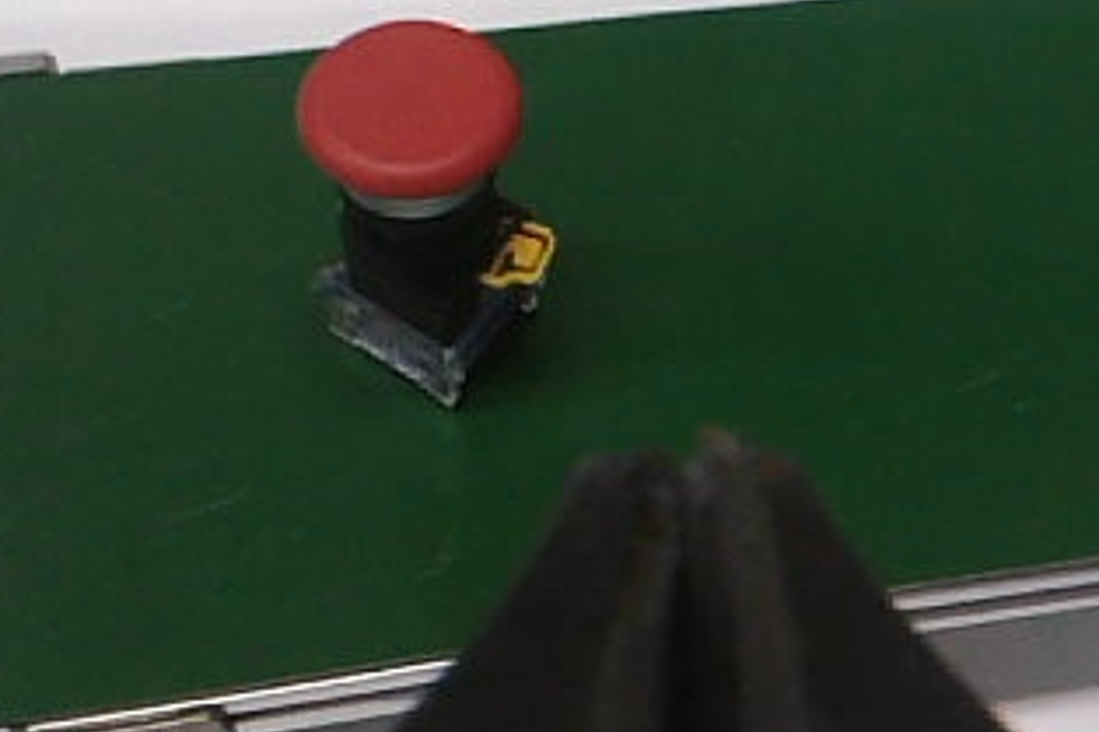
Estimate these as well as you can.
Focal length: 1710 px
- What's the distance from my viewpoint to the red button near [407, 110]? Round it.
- 30 cm.
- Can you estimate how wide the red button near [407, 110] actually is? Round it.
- 4 cm.
